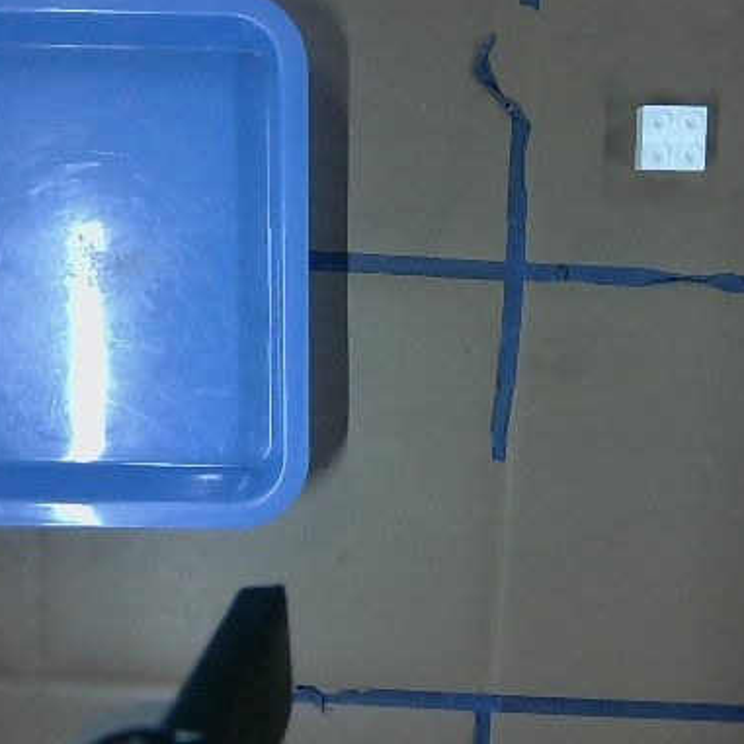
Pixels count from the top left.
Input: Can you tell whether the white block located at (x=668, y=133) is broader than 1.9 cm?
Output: Yes
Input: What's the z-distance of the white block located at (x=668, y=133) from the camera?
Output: Roughly 448 mm.
